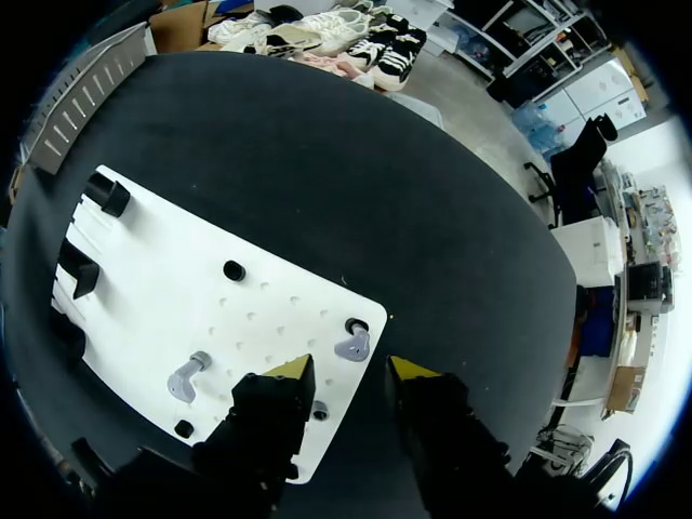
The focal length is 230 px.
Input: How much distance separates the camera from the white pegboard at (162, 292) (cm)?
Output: Seen from the camera, the white pegboard at (162, 292) lies at a depth of 11.0 cm.
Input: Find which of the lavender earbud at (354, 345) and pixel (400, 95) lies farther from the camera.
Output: Between pixel (400, 95) and the lavender earbud at (354, 345), the one that lies farther from the camera is pixel (400, 95).
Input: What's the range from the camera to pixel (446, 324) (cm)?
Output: Measured from the camera, pixel (446, 324) is 16.9 cm away.
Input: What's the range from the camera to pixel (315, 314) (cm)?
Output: Pixel (315, 314) lies at roughly 13.6 cm from the camera.
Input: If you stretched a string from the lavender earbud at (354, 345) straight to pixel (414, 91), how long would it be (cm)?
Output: Going straight from the lavender earbud at (354, 345) to pixel (414, 91) covers 179.1 cm.
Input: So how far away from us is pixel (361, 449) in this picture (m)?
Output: In camera coordinates, pixel (361, 449) has a depth of 0.139 m.
